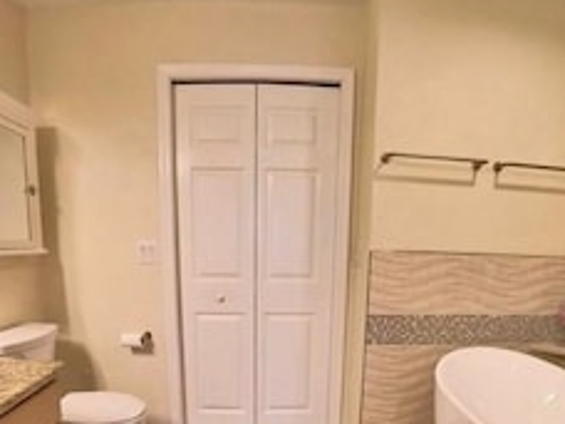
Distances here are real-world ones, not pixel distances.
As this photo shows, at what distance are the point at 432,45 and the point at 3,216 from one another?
192cm

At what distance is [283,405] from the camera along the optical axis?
2.25 meters

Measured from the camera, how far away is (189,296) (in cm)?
227

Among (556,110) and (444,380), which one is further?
(556,110)

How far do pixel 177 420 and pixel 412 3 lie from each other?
2.22 meters

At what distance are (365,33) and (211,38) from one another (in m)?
0.73

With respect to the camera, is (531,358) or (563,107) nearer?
(531,358)

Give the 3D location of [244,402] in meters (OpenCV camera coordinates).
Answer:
(-0.22, 1.08, 2.25)

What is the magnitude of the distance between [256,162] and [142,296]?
90 cm

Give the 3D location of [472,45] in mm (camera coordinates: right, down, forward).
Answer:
(784, -632, 2102)

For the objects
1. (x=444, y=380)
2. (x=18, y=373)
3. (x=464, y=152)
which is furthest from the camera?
(x=464, y=152)

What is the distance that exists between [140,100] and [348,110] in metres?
1.01

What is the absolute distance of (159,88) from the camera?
2294 millimetres

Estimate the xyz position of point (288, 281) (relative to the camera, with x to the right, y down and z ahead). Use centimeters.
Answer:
(2, 41, 229)

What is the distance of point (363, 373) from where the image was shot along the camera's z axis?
1.96 metres

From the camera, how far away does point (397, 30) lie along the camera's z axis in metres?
2.04

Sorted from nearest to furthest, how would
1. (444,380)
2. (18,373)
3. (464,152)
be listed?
(18,373)
(444,380)
(464,152)

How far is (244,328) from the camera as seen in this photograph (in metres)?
2.27

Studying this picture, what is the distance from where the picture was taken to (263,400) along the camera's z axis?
7.37ft

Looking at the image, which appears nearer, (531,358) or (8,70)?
(531,358)

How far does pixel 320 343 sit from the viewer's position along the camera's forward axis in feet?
7.50

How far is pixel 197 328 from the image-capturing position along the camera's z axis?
226cm

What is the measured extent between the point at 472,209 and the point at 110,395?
1.84 meters
